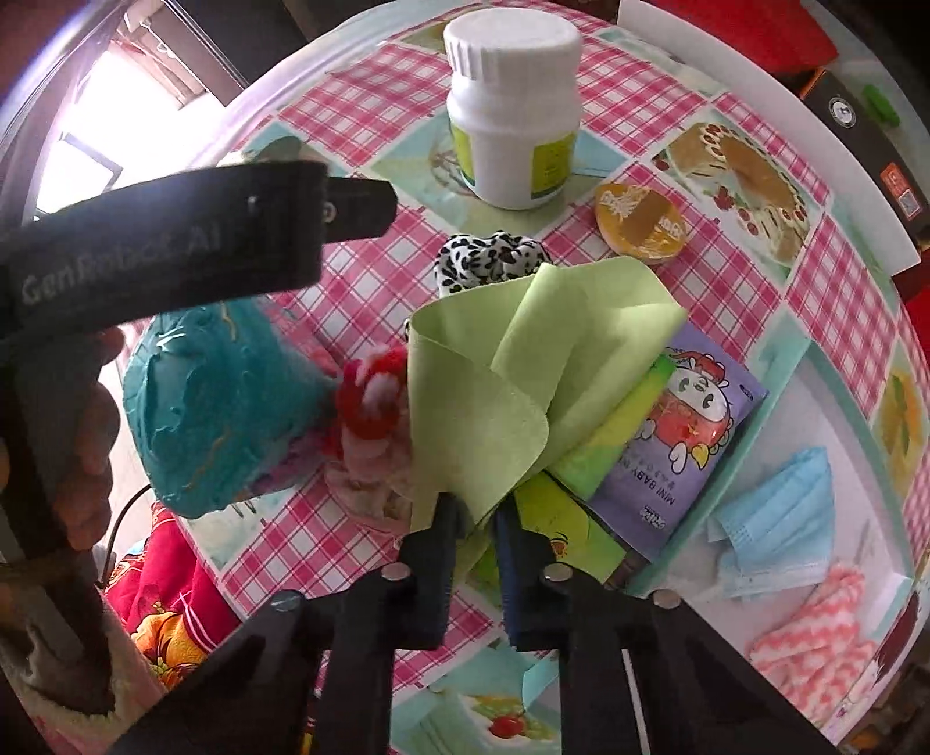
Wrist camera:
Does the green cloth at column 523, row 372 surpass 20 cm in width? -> no
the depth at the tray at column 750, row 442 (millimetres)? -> The depth is 119 mm.
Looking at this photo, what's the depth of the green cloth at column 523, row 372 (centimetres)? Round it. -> The depth is 11 cm.
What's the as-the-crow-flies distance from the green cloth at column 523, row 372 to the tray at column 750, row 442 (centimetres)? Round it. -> They're about 11 cm apart.
